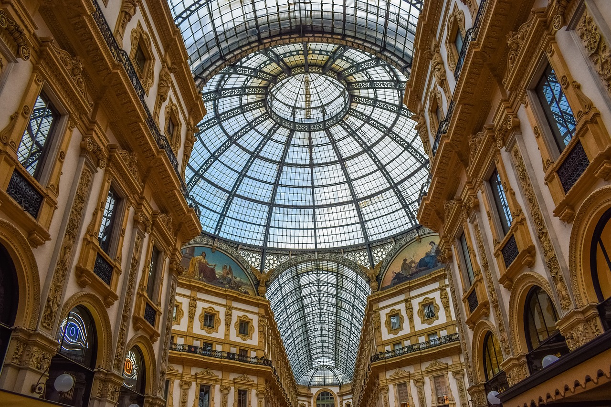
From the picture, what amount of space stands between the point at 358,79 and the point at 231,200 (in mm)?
17744

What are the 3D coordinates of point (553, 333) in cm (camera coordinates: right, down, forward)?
(663, 347, 1149)

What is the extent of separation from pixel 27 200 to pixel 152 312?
8.97 meters

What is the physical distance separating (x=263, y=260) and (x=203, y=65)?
23.6 meters

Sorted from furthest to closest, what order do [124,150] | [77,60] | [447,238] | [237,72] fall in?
[237,72]
[447,238]
[124,150]
[77,60]

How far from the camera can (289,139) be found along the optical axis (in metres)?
46.2

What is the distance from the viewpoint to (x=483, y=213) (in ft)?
53.0

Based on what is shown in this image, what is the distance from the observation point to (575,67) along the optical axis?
31.8ft

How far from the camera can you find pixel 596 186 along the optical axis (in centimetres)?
908

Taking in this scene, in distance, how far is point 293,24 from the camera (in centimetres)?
3072

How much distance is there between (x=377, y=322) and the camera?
41.8 meters

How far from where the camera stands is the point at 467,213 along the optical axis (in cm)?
1742

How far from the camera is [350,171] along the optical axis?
4694cm

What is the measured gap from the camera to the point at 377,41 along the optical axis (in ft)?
96.4

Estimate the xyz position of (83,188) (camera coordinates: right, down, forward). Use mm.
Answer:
(-6611, -440, 12805)

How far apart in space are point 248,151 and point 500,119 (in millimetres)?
33628

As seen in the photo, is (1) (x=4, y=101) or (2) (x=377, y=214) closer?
(1) (x=4, y=101)

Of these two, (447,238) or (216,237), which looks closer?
(447,238)

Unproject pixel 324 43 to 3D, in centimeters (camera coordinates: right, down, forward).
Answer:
(139, -1182, 3172)

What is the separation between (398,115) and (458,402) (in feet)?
81.3

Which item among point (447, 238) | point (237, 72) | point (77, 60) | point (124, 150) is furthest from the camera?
point (237, 72)

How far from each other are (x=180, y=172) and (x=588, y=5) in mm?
17764

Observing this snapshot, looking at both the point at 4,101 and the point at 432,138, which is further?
the point at 432,138
